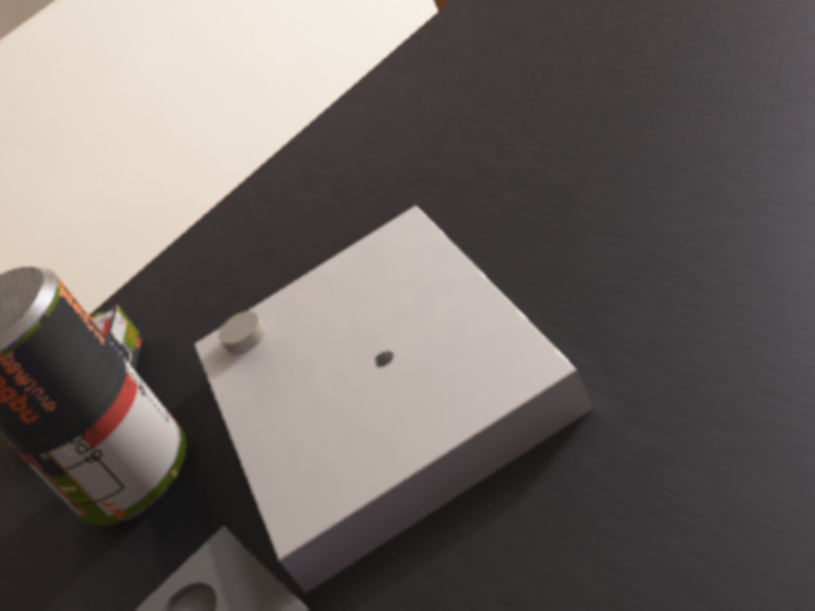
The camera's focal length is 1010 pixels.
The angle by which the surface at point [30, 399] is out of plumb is 0 degrees.
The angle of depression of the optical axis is 36 degrees.
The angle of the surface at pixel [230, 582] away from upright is 90 degrees.
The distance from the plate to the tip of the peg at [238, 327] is 8 mm.
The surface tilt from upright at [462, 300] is 90 degrees.
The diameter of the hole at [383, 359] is 10 mm.
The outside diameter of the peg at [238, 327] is 23 mm.
